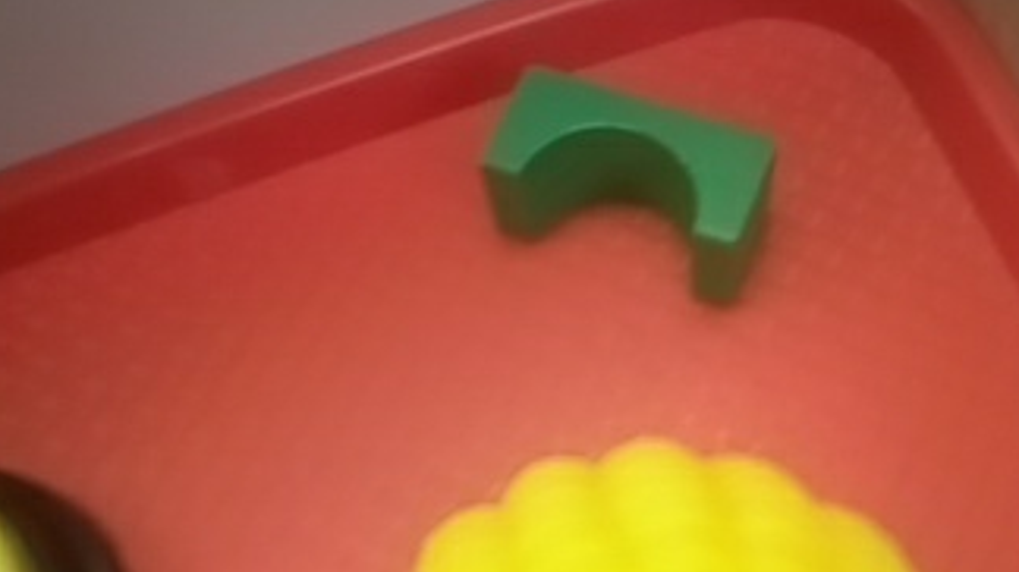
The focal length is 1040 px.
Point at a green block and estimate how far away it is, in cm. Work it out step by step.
Position in the image: (580, 143)
Edge pixels: (495, 138), (761, 227)
Apparent size = √((761 - 495)² + (227 - 138)²) = 280 px
Real size ≈ 6.2 cm
Distance from the camera = focal length × real size / apparent size = 1040 × 6.2 / 280 = 23.0 cm
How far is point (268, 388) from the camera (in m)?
0.240
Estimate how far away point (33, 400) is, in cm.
24.0
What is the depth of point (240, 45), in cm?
24.3
